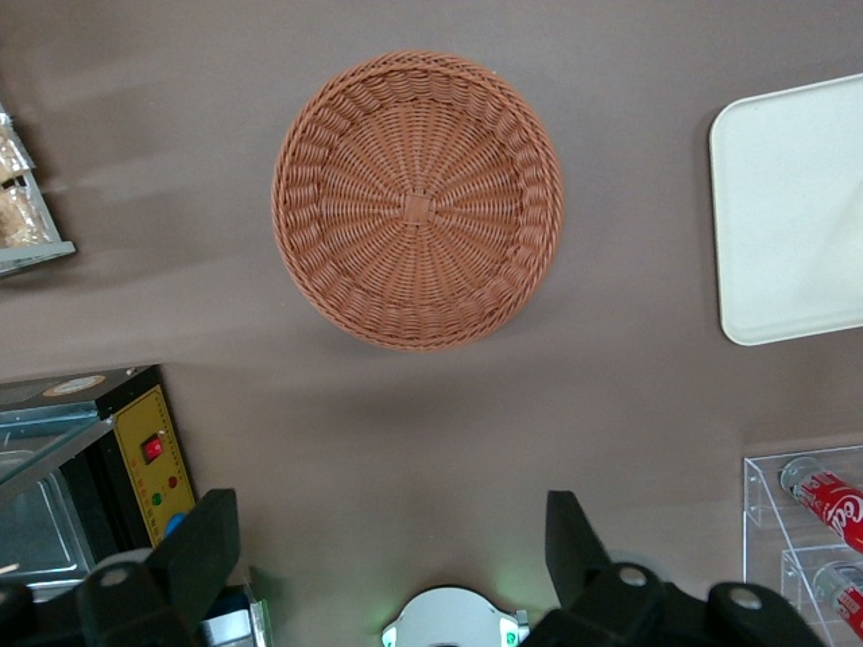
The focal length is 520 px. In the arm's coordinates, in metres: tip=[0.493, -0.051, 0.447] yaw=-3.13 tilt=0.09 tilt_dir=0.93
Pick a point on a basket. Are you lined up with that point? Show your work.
Basket: at (420, 204)
Where the gripper would land: (443, 285)
Gap right in the image ≈ -0.024 m
Gap up in the image ≈ 0.089 m
Image right, in the arm's axes = (cos(yaw), sin(yaw)) = (cos(-3.13), sin(-3.13)) = (-1.000, -0.012)
Image up, in the arm's axes = (-sin(yaw), cos(yaw)) = (0.012, -1.000)
Move = gap right × image right + gap up × image up = -0.024 × (-1.000, -0.012) + 0.089 × (0.012, -1.000) = (0.025, -0.089) m
Target = tip + move = (0.493, -0.051) + (0.025, -0.089) = (0.518, -0.140) m
Distance to move = √(0.025² + (-0.089)²) = 0.092 m
Lined up (within 0.02 m)? 0.092 ≥ 0.02, so no
